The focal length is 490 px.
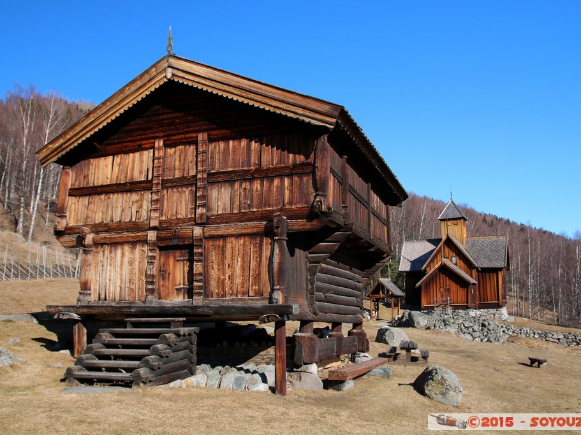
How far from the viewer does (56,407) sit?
29.7ft

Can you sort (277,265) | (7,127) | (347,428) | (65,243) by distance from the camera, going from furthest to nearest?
(7,127) → (65,243) → (277,265) → (347,428)

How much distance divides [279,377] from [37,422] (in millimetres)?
5348

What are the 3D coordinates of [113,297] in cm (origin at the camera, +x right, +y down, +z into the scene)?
(-523, 237, 1463)

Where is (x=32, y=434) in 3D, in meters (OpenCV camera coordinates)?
(-3.85, 3.24, 7.41)

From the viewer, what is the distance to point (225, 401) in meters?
10.5

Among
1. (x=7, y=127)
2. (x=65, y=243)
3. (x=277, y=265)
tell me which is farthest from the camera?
(x=7, y=127)

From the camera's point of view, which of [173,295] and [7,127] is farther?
[7,127]

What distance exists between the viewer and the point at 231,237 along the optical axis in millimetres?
13416

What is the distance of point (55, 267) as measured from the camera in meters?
37.0

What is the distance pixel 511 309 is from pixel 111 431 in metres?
74.5

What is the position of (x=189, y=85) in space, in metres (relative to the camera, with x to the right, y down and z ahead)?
(-2.89, -3.78, 14.10)

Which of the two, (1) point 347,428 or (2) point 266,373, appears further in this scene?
(2) point 266,373

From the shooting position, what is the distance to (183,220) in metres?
14.0

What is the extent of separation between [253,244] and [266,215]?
2.82ft

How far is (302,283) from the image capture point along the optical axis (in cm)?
1392

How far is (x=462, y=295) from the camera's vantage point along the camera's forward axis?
44460mm

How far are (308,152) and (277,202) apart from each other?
1.55m

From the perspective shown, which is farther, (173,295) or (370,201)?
(370,201)

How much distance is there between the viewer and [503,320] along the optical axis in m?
44.3

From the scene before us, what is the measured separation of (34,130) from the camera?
59684 millimetres

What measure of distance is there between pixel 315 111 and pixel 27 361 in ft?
31.9

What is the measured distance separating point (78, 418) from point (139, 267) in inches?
251
